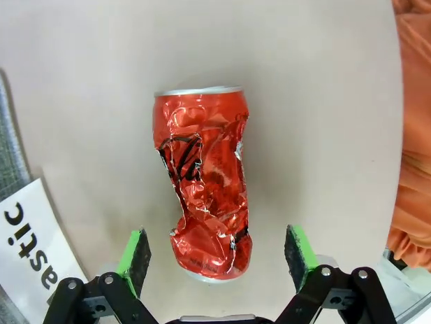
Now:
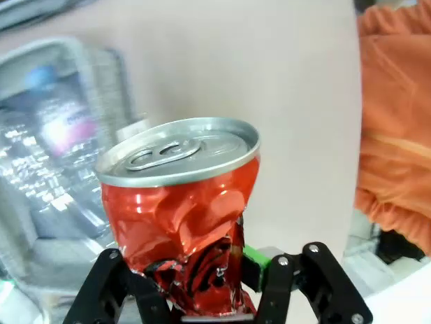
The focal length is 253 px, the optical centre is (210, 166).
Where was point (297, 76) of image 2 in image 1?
[303, 78]
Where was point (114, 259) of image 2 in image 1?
on the gripper
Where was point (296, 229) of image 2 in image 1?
hidden
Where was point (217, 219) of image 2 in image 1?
moved
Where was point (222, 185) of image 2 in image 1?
moved
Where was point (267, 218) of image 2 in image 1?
[257, 303]
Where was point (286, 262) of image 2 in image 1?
on the gripper
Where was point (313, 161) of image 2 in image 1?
[331, 219]
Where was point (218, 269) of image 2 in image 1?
moved
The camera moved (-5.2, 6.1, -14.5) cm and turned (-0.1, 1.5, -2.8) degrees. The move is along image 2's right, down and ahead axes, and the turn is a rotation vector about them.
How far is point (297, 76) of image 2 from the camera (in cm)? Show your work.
Match in image 1: (303, 78)
Lens distortion: too large to triangulate
Depth by eye ≈ 31.3 cm
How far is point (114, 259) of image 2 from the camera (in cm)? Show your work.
Match in image 1: it moves with the camera, so can't triangulate
Depth by eye ≈ 10.2 cm
